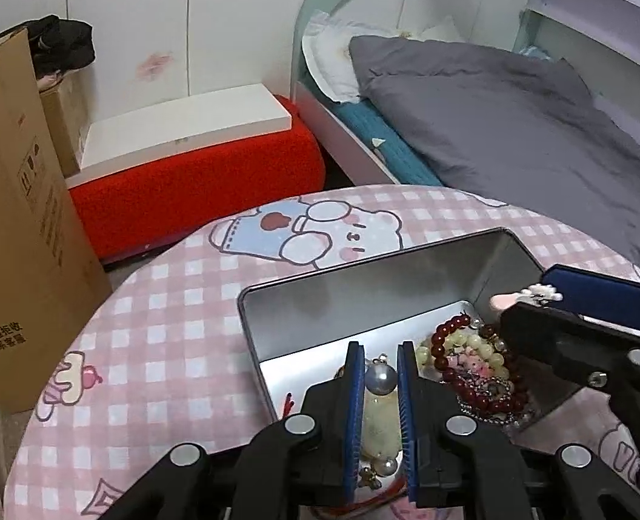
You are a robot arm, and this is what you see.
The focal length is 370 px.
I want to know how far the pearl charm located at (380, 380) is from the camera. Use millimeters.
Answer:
120 mm
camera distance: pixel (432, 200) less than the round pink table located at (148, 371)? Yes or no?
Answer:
no
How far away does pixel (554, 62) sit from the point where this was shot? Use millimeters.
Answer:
1220 mm
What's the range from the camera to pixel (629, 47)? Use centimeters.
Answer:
94.1 cm
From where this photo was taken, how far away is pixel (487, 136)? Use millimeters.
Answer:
823 mm
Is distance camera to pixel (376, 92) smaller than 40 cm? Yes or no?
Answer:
no
